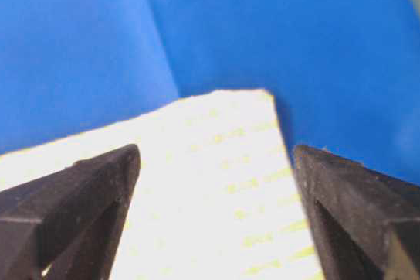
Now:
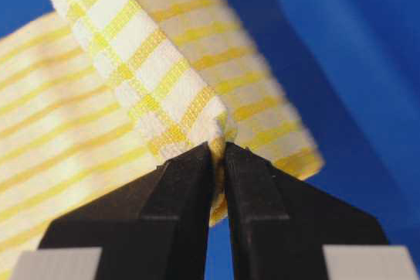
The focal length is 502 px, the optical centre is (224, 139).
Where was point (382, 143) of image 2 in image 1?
out of view
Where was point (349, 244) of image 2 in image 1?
out of view
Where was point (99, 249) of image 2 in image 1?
out of view
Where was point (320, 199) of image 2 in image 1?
on the gripper
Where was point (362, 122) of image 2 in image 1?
out of view
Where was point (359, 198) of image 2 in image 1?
out of view
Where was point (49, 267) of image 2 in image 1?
out of view
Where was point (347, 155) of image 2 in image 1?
out of view
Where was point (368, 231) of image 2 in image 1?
on the gripper
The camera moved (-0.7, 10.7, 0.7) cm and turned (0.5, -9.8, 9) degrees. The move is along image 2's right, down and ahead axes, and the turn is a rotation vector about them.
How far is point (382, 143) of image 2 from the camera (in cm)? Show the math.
In image 1: out of view, so can't triangulate
Estimated depth: about 22.3 cm
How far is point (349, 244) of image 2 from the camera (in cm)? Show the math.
In image 1: out of view, so can't triangulate
Estimated depth: about 7.9 cm
